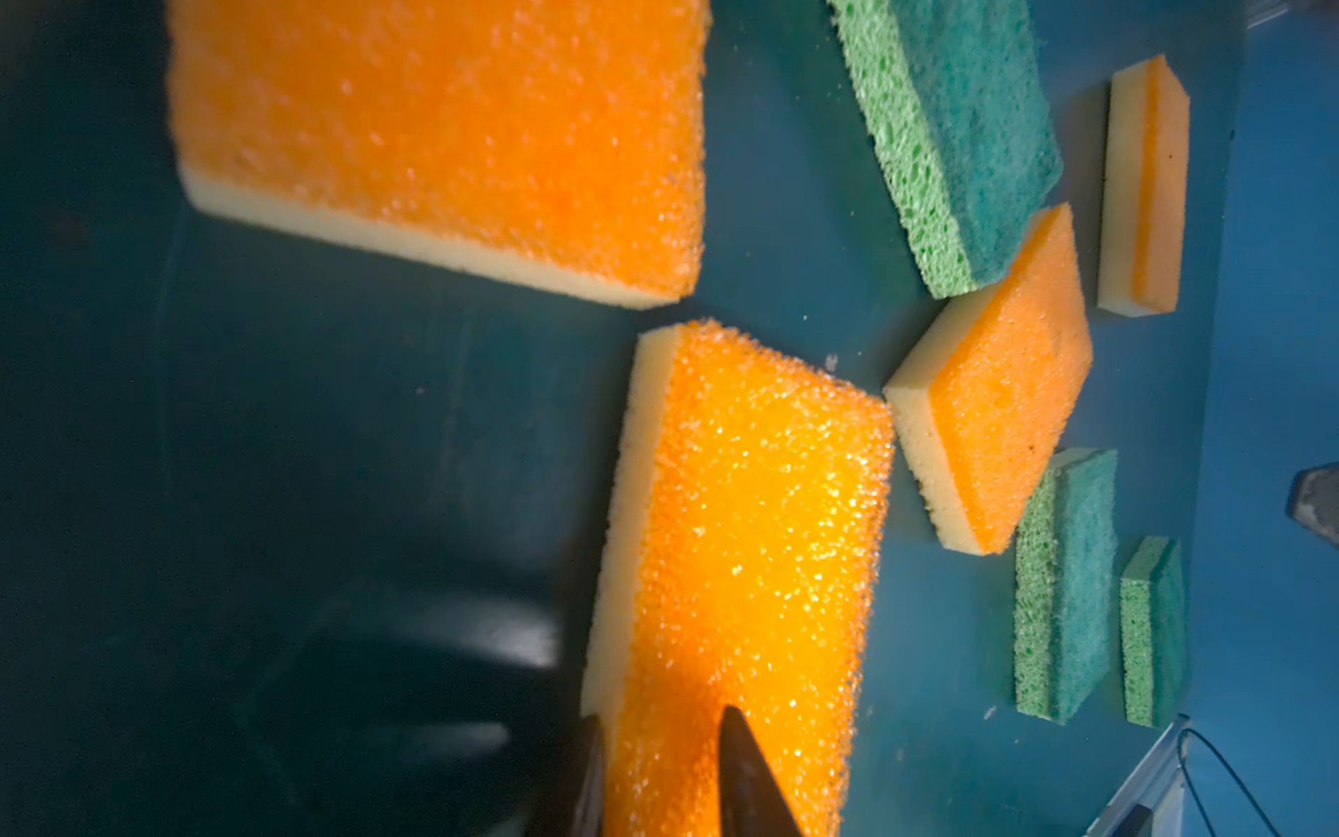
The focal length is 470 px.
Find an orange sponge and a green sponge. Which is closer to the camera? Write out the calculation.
Orange sponge: pixel (983, 388), depth ≈ 15.1 cm
Green sponge: pixel (941, 62), depth ≈ 12.2 cm
Depths: 12.2 < 15.1
Closer to the camera: green sponge
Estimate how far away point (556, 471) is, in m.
0.093
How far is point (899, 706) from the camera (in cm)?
17.2
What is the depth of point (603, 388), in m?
0.097
